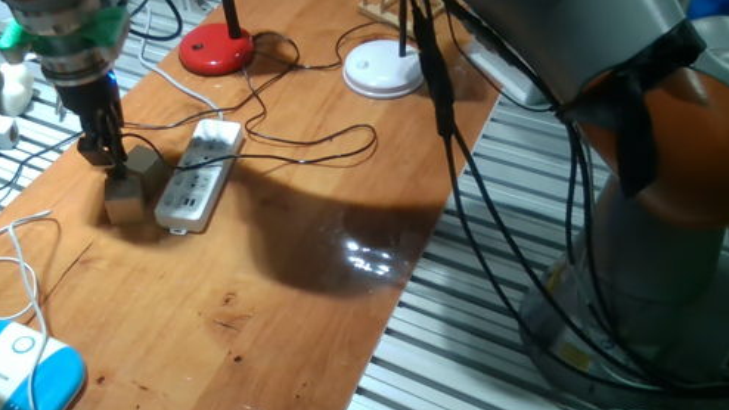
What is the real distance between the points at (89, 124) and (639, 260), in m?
0.67
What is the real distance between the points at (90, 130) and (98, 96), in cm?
4.9
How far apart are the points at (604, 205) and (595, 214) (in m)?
0.01
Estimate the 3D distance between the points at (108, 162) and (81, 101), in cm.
9.7
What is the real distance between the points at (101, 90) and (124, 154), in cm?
15.4
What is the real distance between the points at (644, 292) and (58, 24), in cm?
68.3
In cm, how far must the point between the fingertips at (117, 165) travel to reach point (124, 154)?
2.1
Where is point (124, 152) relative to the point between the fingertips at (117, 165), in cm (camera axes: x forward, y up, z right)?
0.5, 2.0, 0.9
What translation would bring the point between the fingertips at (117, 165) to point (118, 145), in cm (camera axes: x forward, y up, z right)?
-0.5, 2.9, 0.4
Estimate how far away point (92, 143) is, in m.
0.87
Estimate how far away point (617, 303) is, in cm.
68.3
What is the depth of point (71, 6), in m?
0.75
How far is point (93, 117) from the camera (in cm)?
87.6
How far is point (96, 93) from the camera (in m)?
0.85
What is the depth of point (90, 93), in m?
0.85
